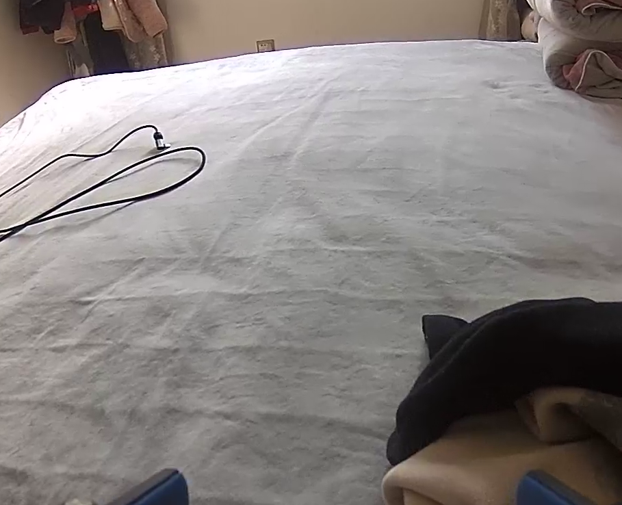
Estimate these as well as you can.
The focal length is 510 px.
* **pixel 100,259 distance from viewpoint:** 17 inches.
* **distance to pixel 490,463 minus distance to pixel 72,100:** -40 inches.
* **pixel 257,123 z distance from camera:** 26 inches.
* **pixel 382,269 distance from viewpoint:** 14 inches.
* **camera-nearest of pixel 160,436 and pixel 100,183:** Pixel 160,436.
